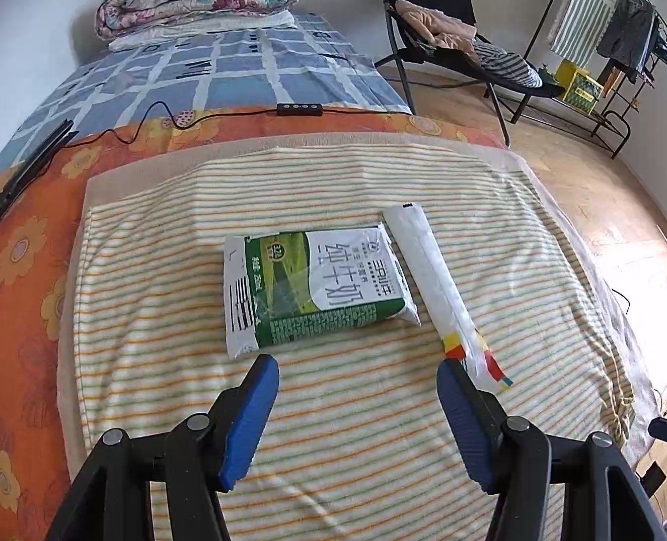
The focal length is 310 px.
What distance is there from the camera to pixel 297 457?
17.0 centimetres

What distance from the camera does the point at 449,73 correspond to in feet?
4.746

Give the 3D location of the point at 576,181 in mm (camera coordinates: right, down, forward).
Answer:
(1217, -470, 1169)

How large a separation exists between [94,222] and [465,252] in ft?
1.229

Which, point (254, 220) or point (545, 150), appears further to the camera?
point (545, 150)

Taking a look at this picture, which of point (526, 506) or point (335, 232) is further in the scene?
point (335, 232)

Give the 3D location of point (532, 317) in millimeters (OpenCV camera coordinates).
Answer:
(200, 46, 263)

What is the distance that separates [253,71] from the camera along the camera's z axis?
548 mm

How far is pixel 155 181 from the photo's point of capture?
276 millimetres

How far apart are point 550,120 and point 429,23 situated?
1331 mm

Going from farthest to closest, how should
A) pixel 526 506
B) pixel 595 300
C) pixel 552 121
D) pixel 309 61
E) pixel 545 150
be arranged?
pixel 552 121 → pixel 545 150 → pixel 309 61 → pixel 595 300 → pixel 526 506

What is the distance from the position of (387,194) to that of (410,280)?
0.101m

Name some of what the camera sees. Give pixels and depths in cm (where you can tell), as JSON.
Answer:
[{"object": "striped towel", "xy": [355, 468], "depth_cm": 17.1}, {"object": "long white wrapper", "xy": [443, 297], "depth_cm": 23.6}, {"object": "clothes rack", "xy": [611, 56]}, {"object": "orange flowered bed", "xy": [12, 277]}]

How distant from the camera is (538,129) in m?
1.421

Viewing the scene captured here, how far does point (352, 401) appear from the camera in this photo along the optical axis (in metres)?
0.196

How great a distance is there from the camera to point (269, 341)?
0.192m

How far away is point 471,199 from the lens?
0.336m

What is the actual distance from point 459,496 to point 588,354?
22.2cm
